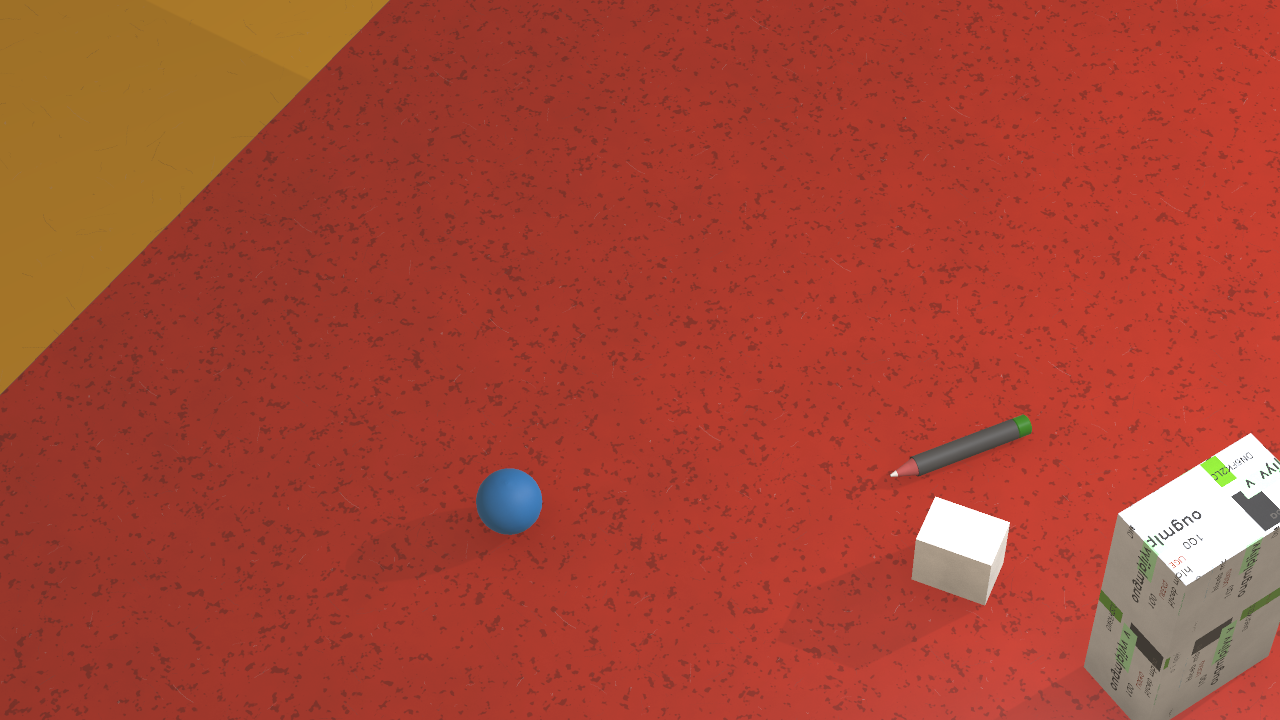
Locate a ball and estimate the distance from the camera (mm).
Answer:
(509, 501), 1619 mm

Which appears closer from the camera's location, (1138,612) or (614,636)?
(1138,612)

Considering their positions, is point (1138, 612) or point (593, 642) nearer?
point (1138, 612)

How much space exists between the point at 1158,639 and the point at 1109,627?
0.052 meters

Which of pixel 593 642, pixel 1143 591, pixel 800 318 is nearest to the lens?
pixel 1143 591

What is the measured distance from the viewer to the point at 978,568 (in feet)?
5.185

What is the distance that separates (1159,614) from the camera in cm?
145.7

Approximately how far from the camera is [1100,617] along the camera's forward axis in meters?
1.526

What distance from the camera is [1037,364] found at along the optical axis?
1.724 m

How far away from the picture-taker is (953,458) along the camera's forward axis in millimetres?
1666

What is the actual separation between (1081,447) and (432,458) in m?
0.431

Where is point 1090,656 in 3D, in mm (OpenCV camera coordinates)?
(278, 183, 1564)

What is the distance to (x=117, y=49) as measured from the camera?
2880mm

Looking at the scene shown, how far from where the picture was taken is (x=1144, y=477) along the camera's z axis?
1666 millimetres

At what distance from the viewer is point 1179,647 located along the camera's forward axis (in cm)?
147.6

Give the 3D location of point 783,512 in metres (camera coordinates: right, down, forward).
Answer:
(0.094, 0.100, 1.656)

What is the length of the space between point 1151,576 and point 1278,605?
0.127 meters

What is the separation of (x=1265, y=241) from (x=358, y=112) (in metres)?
0.663

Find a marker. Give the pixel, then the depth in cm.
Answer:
(965, 447), 166.8 cm
